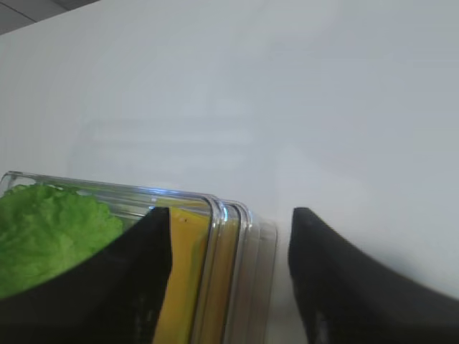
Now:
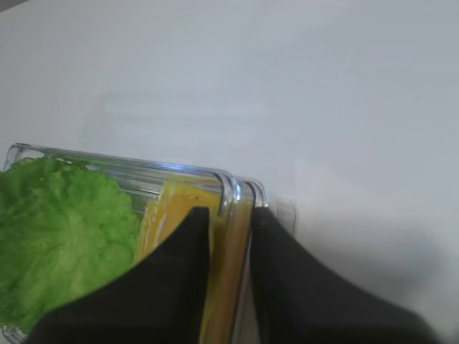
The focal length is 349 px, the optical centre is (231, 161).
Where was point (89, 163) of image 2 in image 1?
[79, 188]
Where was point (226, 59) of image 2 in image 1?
[210, 90]
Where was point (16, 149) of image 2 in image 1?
[9, 177]
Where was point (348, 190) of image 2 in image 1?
[324, 210]
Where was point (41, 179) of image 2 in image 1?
[34, 205]
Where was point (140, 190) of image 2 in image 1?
[130, 214]
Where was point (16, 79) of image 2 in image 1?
[3, 107]
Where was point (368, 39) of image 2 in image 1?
[337, 75]
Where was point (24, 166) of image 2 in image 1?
[16, 193]
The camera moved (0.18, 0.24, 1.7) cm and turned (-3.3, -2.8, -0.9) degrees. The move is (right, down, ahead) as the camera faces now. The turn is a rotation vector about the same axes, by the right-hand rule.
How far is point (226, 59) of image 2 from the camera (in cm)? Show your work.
Same point in image 1: (210, 90)
Lens distortion: small
With the camera's turn undone = (210, 90) rotated by (3.3, 2.8, 0.9) degrees = (228, 69)
Disparity in y = 69 - 59 = 10 px
Pixels from centre = 69 - 161 = -92 px
Depth = (focal length * move down - pixels from centre * move ahead) / disparity = (349 * 0.24 - (-92) * 1.7) / 10 = (83.76 - (-156.4)) / 10 = 240.16 / 10 = 24.0 cm
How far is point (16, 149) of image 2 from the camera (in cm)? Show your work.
Same point in image 1: (9, 177)
Lens distortion: small
With the camera's turn undone = (9, 177) rotated by (3.3, 2.8, 0.9) degrees = (32, 153)
Disparity in x = 32 - 16 = 16 px
Pixels from centre = 32 - 231 = -199 px
Depth = (focal length * move right - pixels from centre * move ahead) / disparity = (349 * 0.18 - (-199) * 1.7) / 16 = (62.82 - (-338.3)) / 16 = 401.12 / 16 = 25.1 cm
